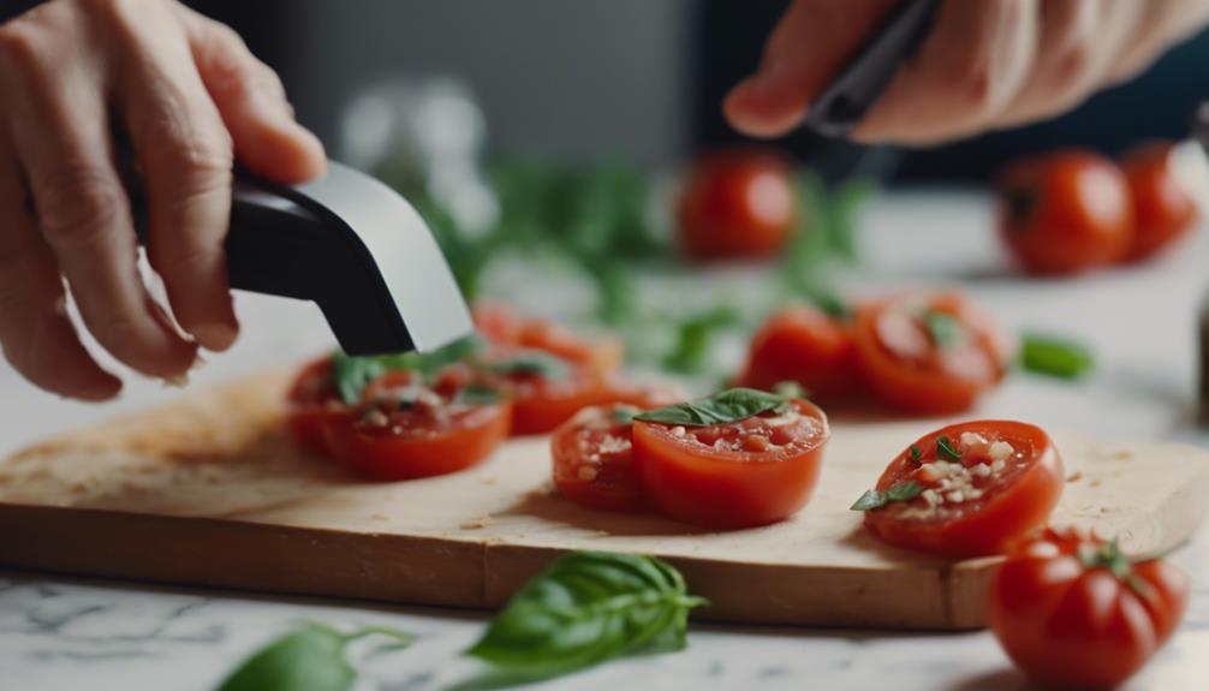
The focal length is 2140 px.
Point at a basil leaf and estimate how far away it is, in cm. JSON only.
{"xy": [589, 615], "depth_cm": 49.8}
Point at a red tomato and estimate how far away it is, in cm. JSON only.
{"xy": [733, 465], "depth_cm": 55.1}
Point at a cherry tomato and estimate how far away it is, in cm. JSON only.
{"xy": [971, 488], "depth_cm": 53.5}
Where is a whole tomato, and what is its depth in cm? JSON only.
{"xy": [1065, 212], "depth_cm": 99.3}
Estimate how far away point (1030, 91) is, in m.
0.692
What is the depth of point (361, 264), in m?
0.563
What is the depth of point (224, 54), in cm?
58.1
